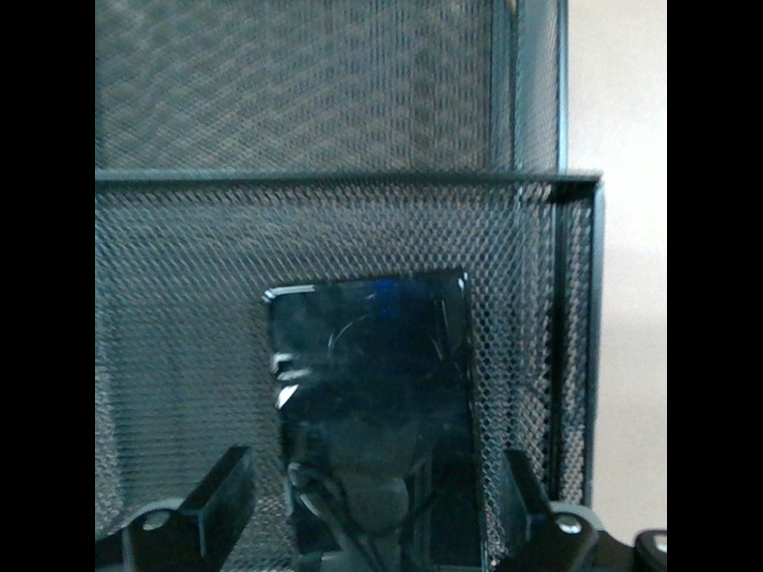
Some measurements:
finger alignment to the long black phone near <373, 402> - 0.00 m left, then 0.02 m up
